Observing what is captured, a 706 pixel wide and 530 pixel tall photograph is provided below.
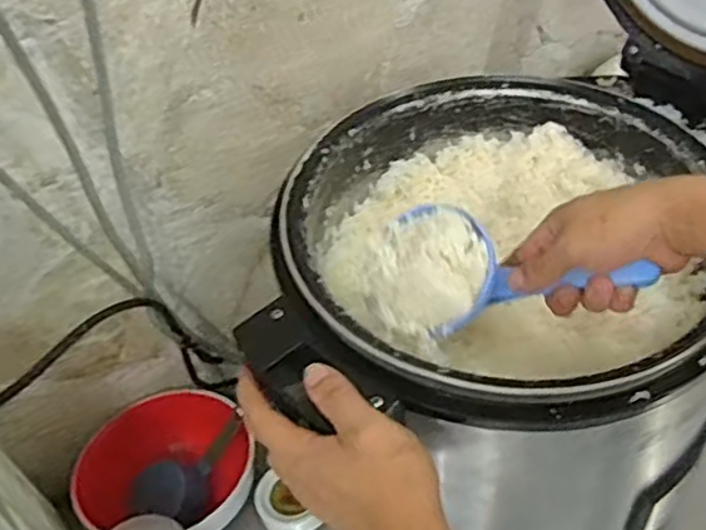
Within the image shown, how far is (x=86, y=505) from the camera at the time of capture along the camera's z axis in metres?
0.71

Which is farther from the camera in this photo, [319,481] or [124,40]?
[124,40]

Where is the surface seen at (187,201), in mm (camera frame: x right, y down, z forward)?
(-133, -55, 677)

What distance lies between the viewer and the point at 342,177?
644mm

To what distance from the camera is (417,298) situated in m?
0.50

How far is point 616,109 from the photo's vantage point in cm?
63.5

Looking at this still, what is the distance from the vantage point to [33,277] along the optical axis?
0.63 m

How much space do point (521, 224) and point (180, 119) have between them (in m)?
0.29

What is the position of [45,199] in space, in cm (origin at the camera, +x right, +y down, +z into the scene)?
(-21.8, -4.8, 61.4)

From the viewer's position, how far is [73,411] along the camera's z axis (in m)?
0.75

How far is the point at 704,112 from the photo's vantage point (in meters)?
0.61

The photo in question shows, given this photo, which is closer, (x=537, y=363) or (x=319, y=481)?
(x=319, y=481)

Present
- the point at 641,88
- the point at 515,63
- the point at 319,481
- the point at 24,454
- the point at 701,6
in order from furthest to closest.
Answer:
the point at 515,63 > the point at 24,454 > the point at 641,88 > the point at 701,6 > the point at 319,481

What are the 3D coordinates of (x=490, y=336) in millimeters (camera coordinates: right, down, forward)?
(115, 59, 607)

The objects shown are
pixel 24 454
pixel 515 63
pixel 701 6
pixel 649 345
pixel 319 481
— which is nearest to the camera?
pixel 319 481

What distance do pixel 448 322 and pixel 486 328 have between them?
0.420 ft

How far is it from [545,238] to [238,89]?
283 millimetres

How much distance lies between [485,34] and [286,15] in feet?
0.77

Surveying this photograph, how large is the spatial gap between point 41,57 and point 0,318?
8.04 inches

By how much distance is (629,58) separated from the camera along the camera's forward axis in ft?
2.12

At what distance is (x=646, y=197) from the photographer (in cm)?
44.2

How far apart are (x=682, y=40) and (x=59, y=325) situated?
22.80 inches

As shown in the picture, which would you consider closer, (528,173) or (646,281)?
(646,281)
